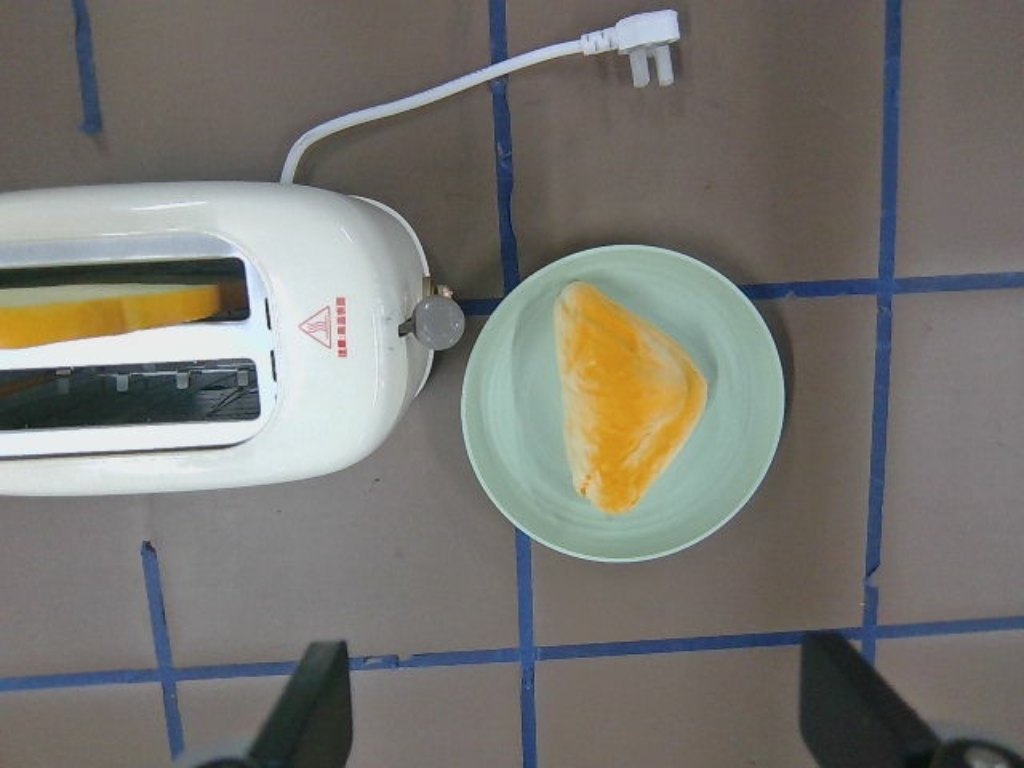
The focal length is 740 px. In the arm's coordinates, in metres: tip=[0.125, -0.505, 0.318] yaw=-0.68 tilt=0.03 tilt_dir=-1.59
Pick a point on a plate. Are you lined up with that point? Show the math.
Plate: pixel (509, 388)
Where the gripper would land: (525, 416)
Offset right in the picture ≈ -0.011 m
Offset up in the picture ≈ 0.020 m
Picture right, in the arm's axes = (cos(yaw), sin(yaw)) = (cos(-0.68), sin(-0.68)) = (0.778, -0.629)
Picture up, in the arm's axes = (-sin(yaw), cos(yaw)) = (0.629, 0.778)
Move = offset right · picture right + offset up · picture up = -0.011 · (0.778, -0.629) + 0.020 · (0.629, 0.778) = (0.004, 0.022) m
Target = tip + move = (0.125, -0.505) + (0.004, 0.022) = (0.129, -0.483) m
Distance to move = √(0.004² + 0.022²) = 0.022 m
Lined up (within 0.02 m)? 0.022 ≥ 0.02, so no
